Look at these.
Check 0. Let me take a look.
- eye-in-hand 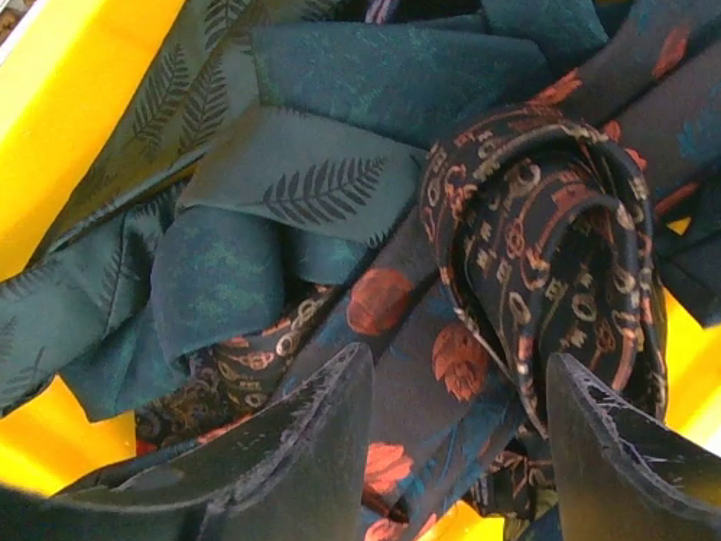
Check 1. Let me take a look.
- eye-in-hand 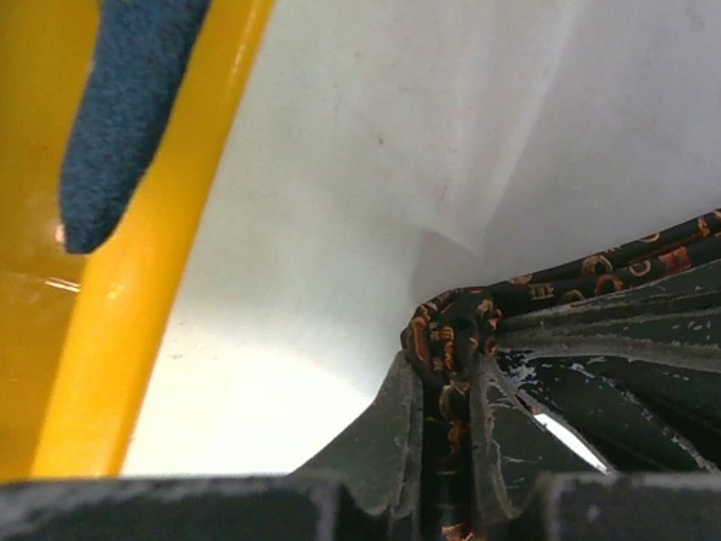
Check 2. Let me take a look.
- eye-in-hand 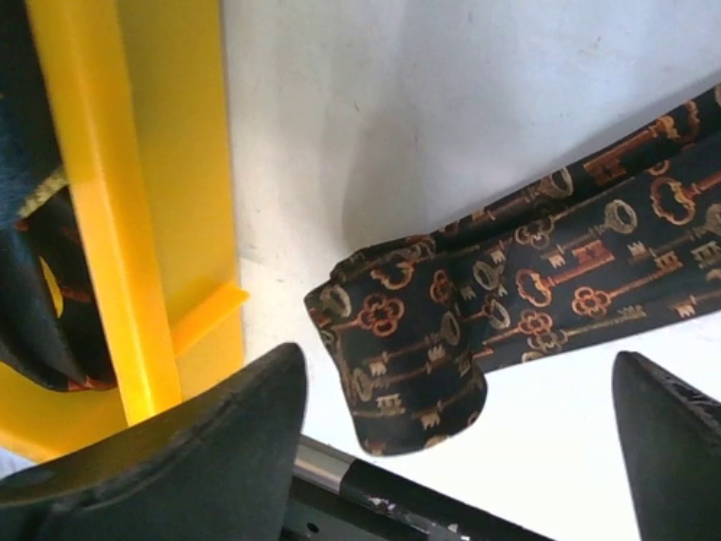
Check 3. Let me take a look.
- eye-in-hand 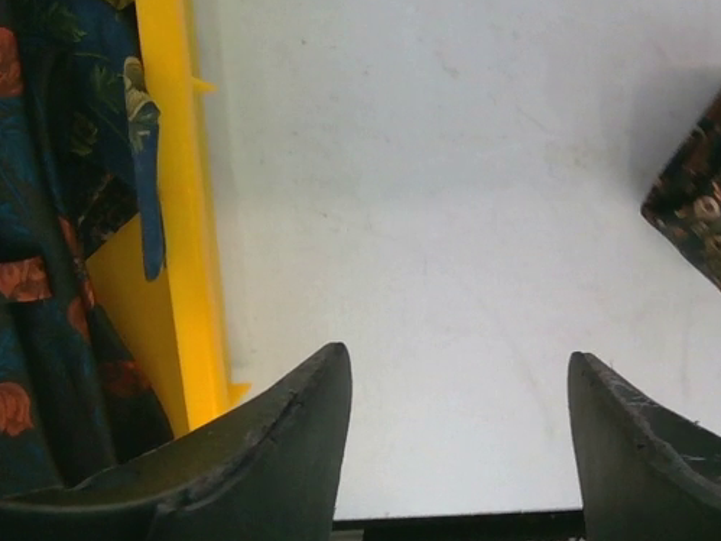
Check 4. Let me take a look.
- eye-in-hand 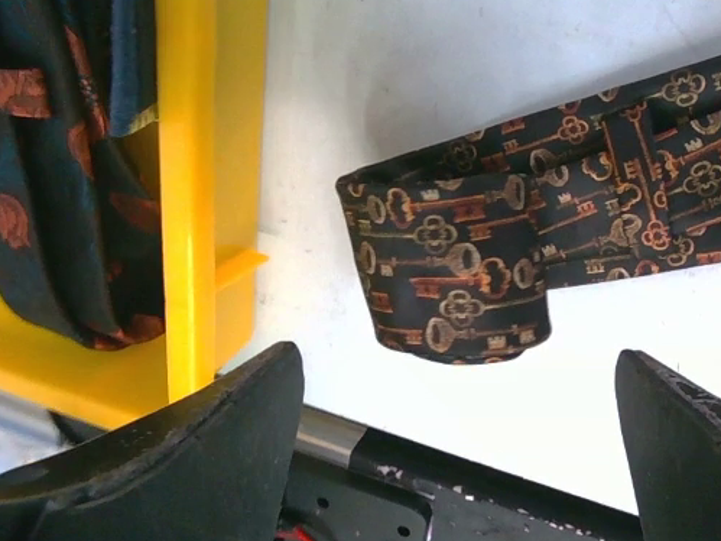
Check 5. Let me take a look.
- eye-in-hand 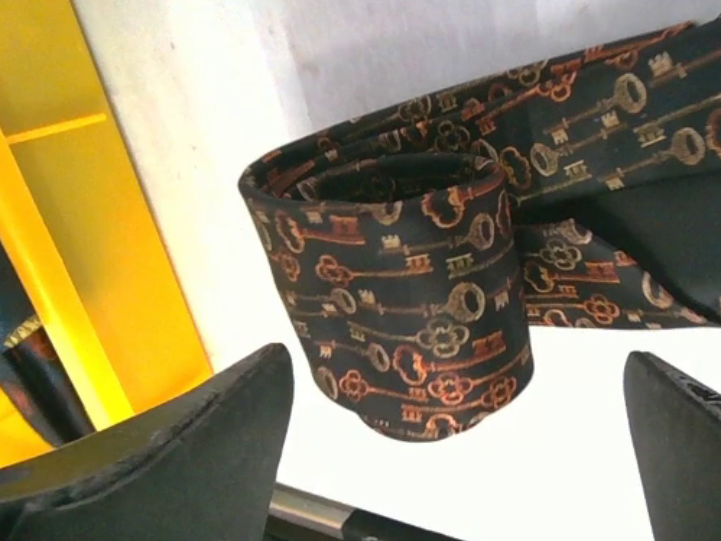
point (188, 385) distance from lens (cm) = 30.5
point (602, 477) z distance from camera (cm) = 20.9
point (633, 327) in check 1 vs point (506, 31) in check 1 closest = point (633, 327) in check 1
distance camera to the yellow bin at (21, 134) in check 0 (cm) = 20.6
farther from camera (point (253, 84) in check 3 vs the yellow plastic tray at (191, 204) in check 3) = point (253, 84) in check 3
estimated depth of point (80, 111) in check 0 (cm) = 22.1
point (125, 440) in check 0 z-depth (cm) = 27.6
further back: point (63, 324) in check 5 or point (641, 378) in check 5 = point (63, 324) in check 5
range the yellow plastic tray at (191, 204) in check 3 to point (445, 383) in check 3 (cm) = 13.5
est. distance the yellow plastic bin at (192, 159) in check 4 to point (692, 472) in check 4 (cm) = 15.6
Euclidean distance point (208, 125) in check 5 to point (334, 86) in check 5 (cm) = 6.4
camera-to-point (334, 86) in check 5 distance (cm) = 20.6
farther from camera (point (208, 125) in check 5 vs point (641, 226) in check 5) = point (208, 125) in check 5
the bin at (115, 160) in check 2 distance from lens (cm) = 14.9
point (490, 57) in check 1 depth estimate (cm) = 14.1
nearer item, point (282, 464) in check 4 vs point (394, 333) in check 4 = point (282, 464) in check 4
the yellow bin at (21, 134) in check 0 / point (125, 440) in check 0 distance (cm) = 13.2
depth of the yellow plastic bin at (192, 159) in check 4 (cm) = 19.2
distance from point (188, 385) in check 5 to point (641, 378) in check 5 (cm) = 22.9
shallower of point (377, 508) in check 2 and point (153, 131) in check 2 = point (153, 131) in check 2
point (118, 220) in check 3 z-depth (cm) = 28.0
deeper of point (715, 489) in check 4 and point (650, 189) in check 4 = point (650, 189) in check 4
